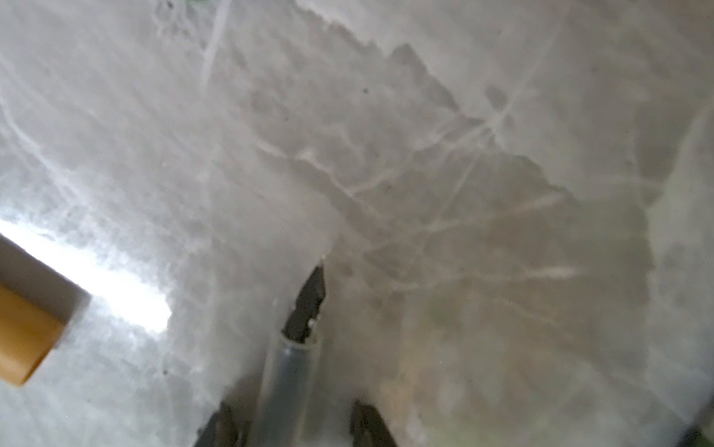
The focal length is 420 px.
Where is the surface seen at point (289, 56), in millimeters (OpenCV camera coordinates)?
(-13, -29, 76)

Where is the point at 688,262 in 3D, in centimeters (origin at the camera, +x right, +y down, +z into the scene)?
(6.8, 0.7, 10.2)

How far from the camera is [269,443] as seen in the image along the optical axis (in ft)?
0.29

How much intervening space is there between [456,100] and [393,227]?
0.086ft

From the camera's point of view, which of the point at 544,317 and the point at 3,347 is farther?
the point at 544,317

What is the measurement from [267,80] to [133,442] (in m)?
0.08

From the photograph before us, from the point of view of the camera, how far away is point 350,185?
85mm

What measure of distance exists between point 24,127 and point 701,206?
136mm

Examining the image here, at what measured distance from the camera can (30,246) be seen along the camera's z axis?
0.08m

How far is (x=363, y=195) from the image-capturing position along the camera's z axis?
0.282 ft

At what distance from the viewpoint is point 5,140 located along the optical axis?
0.231 feet

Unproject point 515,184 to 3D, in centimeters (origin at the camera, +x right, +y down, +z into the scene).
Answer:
(3.1, -0.8, 9.1)

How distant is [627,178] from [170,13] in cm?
9.4

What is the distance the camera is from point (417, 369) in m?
0.10

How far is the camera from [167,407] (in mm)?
93

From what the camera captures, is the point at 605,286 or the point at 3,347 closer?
the point at 3,347

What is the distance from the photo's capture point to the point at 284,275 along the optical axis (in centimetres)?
8.8

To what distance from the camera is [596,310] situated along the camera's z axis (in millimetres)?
102

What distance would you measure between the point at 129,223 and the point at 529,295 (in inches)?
3.35

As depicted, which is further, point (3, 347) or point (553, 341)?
point (553, 341)

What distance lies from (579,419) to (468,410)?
26 millimetres
